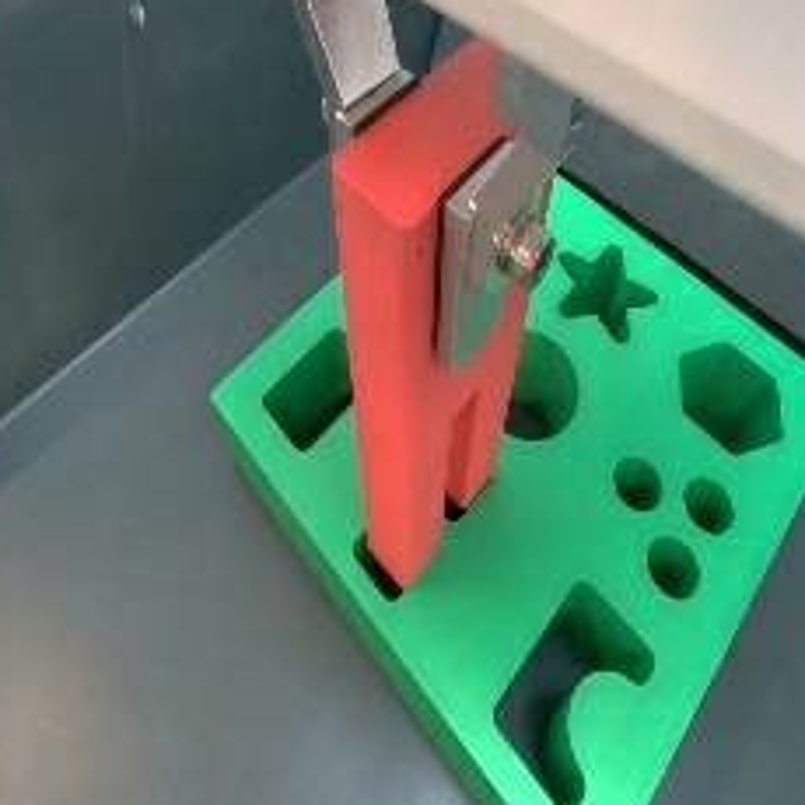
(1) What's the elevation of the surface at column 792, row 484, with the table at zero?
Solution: roughly 4.9 centimeters
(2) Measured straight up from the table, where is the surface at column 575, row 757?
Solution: roughly 4.9 centimeters
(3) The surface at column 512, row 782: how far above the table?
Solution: roughly 4.9 centimeters
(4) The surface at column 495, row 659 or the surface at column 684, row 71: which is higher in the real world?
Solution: the surface at column 684, row 71
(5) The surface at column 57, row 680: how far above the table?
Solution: roughly 0.0 centimeters
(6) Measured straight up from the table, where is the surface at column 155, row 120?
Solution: roughly 7.0 centimeters
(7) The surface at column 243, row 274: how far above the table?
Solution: roughly 0.0 centimeters
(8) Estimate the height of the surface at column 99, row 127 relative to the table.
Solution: roughly 8.1 centimeters
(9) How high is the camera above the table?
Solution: roughly 27.3 centimeters
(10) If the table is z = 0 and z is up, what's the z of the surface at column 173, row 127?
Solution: roughly 6.3 centimeters
